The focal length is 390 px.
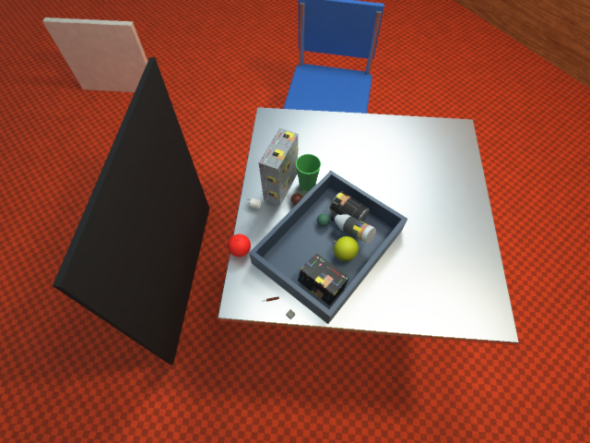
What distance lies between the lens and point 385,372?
1810 mm

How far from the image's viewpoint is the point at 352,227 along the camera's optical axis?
1161mm

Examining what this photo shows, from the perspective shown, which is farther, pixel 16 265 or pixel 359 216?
pixel 16 265

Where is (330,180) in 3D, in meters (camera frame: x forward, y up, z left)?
(1.312, 0.139, -0.121)

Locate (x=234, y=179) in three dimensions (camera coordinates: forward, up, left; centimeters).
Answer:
(238.5, 25.9, 37.3)

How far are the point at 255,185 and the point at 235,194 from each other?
1.00 meters

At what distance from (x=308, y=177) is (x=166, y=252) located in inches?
29.74

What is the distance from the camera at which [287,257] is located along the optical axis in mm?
1209

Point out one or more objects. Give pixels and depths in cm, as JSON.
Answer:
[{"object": "cup", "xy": [308, 166], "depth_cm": 132.3}, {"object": "bottle", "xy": [354, 227], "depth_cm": 115.8}, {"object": "box", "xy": [278, 166], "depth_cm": 114.3}]

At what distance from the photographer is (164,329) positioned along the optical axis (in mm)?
1685

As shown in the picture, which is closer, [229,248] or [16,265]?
[229,248]

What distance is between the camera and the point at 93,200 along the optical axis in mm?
1085

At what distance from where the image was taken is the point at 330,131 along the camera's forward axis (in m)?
1.48

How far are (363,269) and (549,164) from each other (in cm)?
199.2

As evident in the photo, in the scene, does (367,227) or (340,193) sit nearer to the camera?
(367,227)

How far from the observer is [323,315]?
107.4 cm

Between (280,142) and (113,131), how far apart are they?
6.112ft

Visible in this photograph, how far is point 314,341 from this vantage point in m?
1.89
